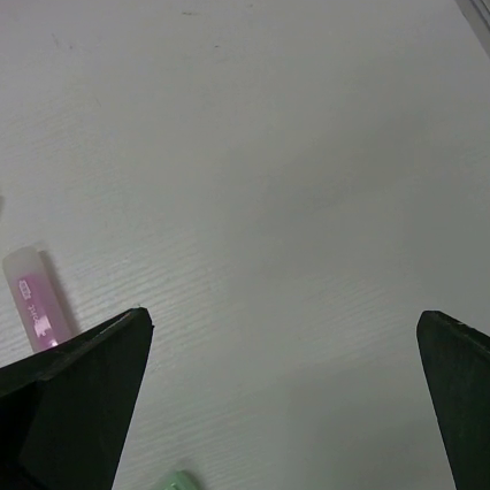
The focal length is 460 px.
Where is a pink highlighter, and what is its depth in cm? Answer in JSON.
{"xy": [33, 292], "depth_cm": 27.0}
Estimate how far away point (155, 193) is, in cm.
29.4
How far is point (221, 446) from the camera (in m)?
0.25
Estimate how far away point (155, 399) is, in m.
0.26
